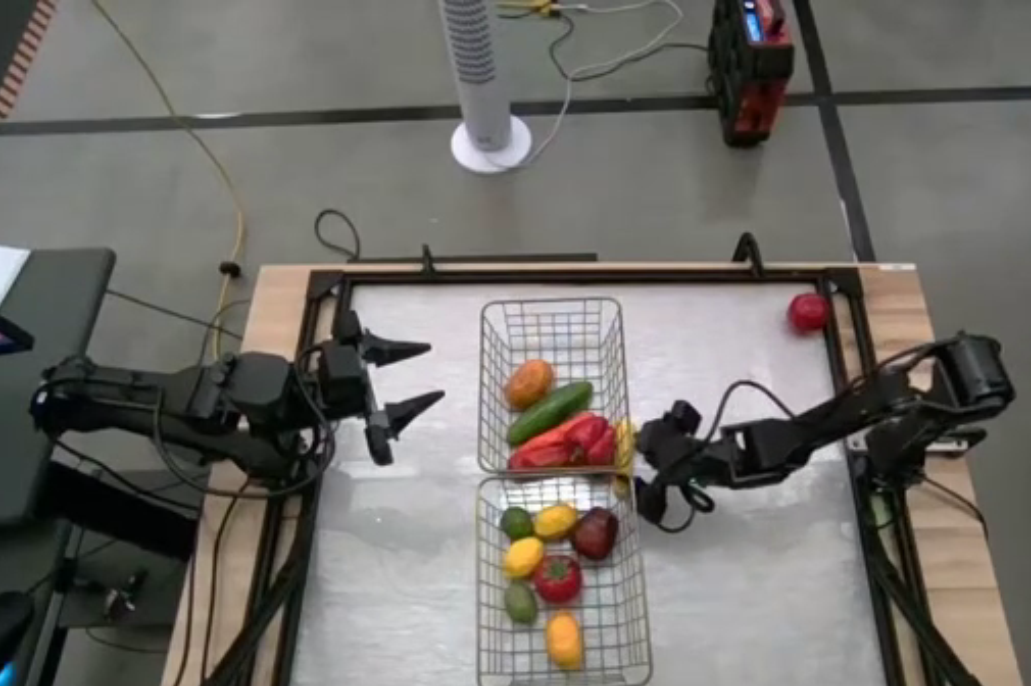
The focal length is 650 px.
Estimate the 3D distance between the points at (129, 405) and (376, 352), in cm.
28.0
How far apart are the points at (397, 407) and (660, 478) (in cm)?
39.6
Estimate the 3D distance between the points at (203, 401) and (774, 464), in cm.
66.1
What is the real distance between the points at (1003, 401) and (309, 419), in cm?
73.9
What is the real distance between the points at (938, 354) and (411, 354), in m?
0.61
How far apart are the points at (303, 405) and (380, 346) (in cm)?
11.0
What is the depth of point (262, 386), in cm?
64.5
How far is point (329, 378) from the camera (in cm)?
69.3
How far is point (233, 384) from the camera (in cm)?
64.4
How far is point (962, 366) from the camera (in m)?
0.68
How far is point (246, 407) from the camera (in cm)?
65.4
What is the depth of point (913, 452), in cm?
87.1
